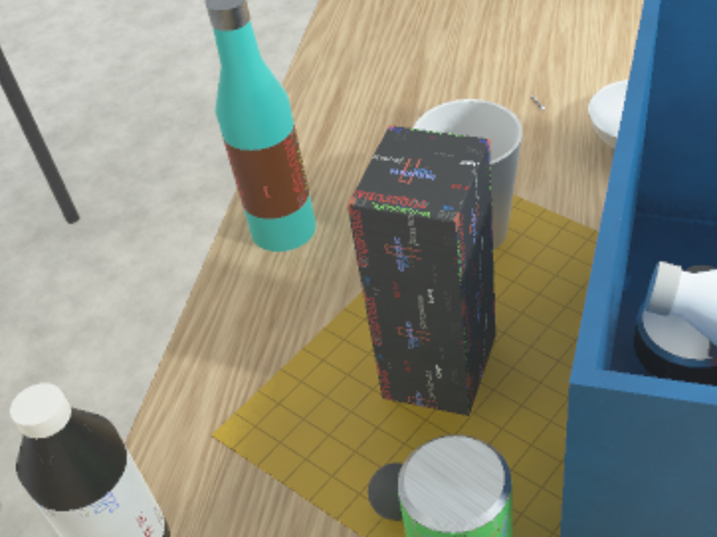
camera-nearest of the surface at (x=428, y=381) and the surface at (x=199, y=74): the surface at (x=428, y=381)
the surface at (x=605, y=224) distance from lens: 53.7 centimetres
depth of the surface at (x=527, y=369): 74.8 centimetres
